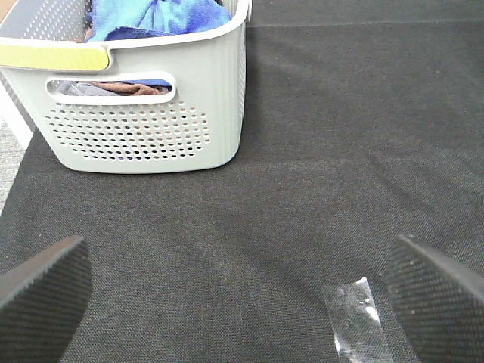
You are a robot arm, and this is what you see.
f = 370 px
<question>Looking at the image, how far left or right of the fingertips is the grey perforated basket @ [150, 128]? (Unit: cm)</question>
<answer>9.2 to the left</answer>
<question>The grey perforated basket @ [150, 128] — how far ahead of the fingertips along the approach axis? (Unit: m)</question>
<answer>0.288</answer>
